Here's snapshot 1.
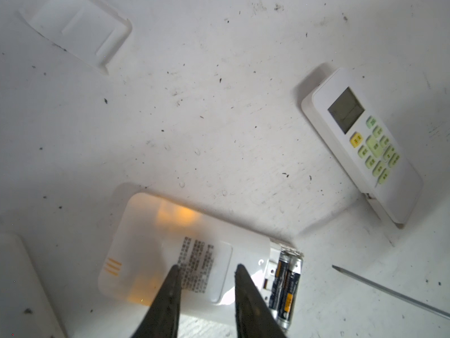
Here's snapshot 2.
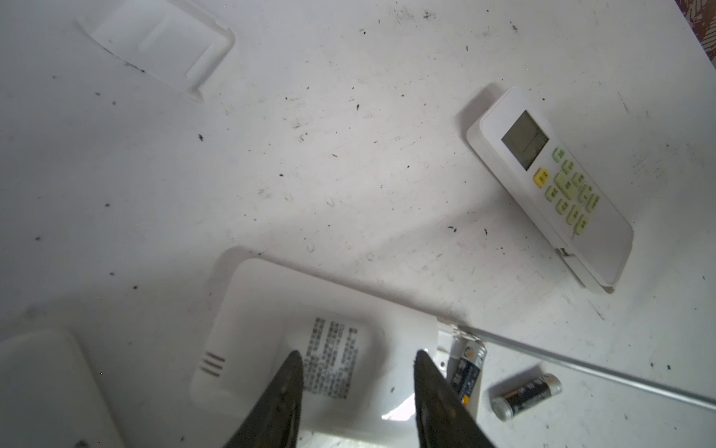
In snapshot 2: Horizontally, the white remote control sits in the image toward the right.
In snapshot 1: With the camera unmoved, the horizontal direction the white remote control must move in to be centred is left.
